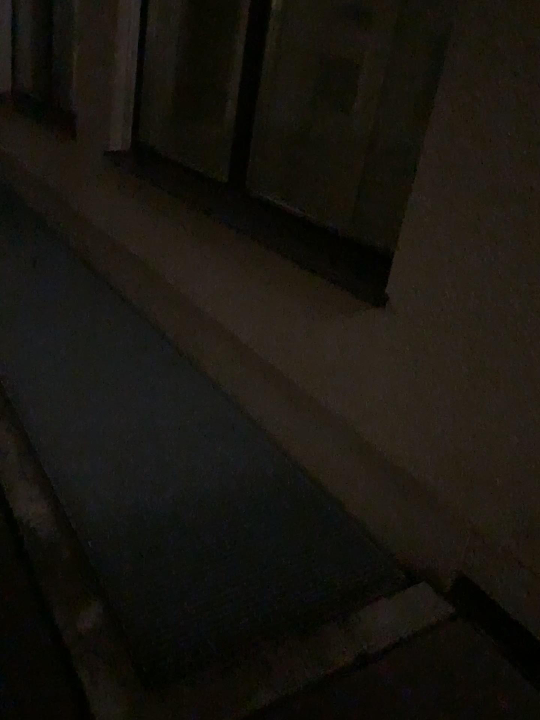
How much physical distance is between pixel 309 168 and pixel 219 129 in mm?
1066

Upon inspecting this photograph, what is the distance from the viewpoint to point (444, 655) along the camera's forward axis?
5.58 ft

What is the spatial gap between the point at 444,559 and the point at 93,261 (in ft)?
10.6

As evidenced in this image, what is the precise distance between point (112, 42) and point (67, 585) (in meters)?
3.34

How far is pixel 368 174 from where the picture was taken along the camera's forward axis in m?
2.78

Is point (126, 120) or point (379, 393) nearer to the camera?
point (379, 393)

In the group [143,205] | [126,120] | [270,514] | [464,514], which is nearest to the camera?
[464,514]

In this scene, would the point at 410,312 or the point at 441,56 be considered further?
the point at 441,56

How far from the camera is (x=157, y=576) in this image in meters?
1.80

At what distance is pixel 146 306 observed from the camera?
360cm

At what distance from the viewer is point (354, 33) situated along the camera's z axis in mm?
2719

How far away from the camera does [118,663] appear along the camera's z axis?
1504 millimetres

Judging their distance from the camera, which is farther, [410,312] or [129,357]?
[129,357]

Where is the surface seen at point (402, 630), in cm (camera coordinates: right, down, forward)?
(39, 82, 176)

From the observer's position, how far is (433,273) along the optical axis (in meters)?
1.82

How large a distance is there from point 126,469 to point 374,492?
914mm

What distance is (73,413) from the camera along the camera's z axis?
2518 millimetres

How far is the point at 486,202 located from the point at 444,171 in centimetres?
18

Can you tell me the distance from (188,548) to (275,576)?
292mm

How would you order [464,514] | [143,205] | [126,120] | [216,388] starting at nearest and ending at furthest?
[464,514], [216,388], [143,205], [126,120]

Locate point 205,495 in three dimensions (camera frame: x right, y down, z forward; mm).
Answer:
(-232, 520, 2184)

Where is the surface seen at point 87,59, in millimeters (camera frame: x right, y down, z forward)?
(-1222, -1971, 4035)

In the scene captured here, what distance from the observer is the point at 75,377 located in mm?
2797
